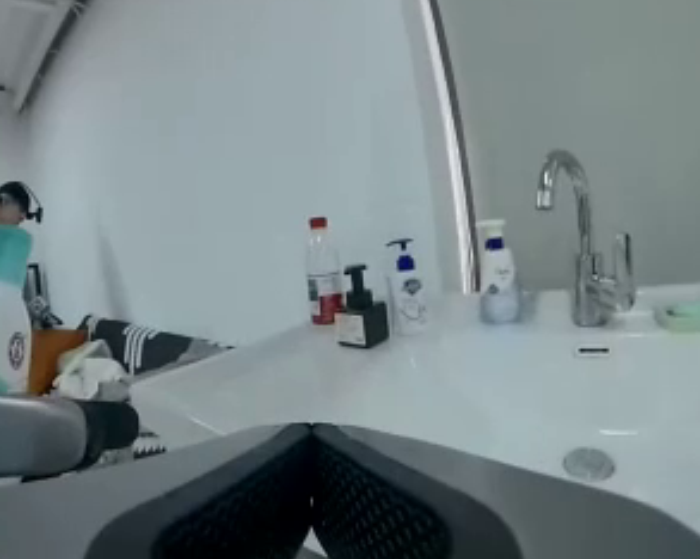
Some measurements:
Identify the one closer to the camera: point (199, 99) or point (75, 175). point (199, 99)
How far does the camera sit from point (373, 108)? 0.732m
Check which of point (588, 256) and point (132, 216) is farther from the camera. point (132, 216)
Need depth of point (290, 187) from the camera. 0.895m
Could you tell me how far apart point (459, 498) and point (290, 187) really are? 0.886m
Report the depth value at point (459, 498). 0.076m
